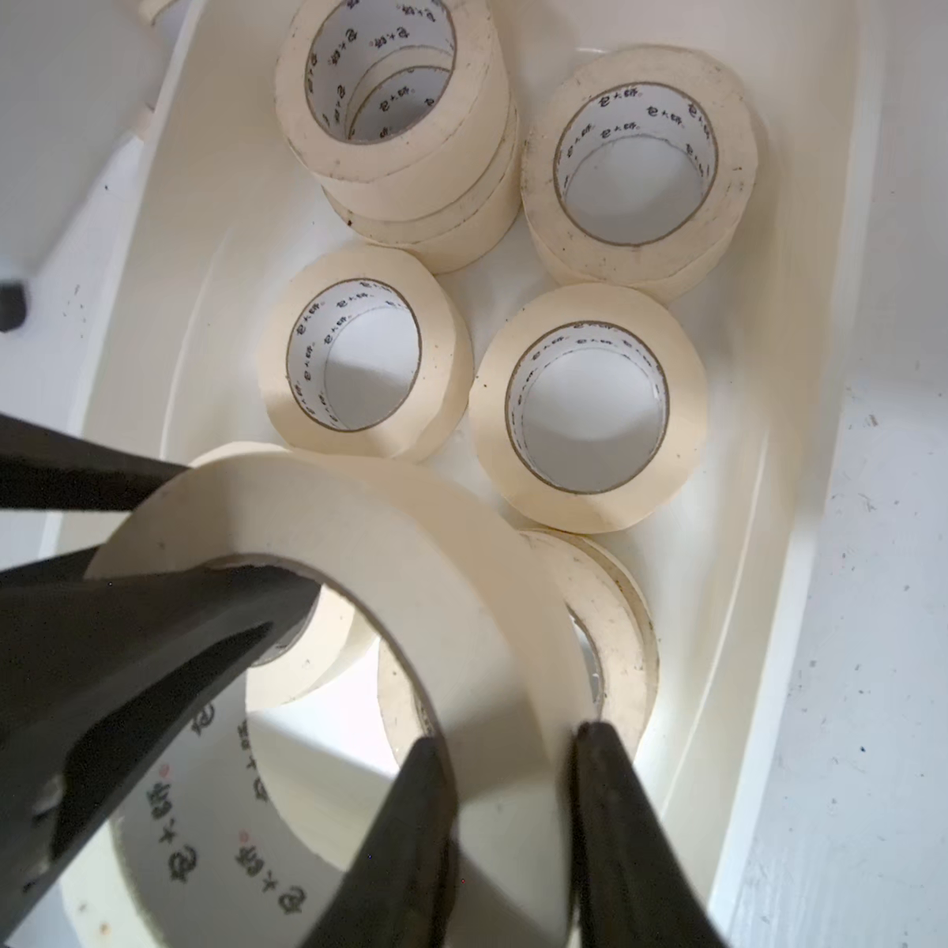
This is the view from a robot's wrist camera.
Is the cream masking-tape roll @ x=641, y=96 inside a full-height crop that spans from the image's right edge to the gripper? yes
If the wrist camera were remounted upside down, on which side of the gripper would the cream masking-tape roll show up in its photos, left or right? left
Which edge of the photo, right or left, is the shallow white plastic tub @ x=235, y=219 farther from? right
